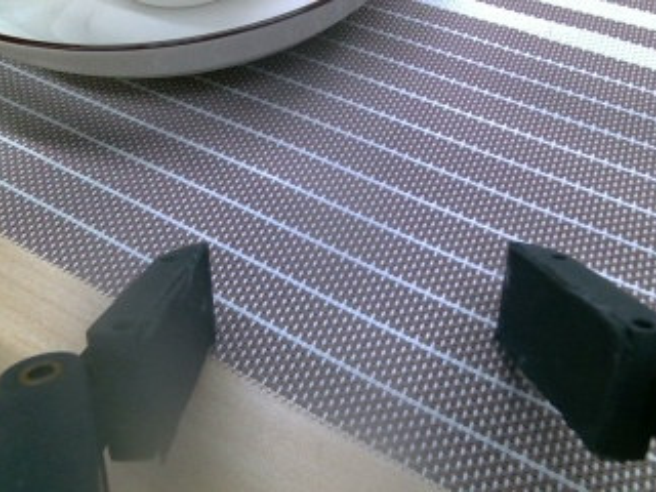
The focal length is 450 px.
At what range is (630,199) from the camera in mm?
127

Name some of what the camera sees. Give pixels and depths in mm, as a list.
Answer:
- striped grey placemat (499, 132): 140 mm

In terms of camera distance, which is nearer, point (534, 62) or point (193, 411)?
point (193, 411)

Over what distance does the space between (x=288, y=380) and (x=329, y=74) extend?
103 mm

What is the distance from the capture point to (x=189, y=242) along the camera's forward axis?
4.68 inches

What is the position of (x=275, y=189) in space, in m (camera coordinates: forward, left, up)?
(0.128, 0.015, 0.016)

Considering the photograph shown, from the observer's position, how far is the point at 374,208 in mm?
125

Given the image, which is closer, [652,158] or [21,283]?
[21,283]

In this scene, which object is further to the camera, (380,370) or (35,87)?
(35,87)

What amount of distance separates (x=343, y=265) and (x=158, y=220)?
0.173 ft

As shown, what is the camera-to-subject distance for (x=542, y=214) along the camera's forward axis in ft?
0.408

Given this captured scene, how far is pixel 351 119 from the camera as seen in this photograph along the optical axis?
141mm

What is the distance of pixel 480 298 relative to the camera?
0.366ft

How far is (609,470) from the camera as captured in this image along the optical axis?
8.6cm

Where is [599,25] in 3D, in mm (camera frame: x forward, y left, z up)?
(166, -101, 82)

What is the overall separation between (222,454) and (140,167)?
0.085 m

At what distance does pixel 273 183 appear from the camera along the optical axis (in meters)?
0.129

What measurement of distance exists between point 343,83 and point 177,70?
0.055 meters
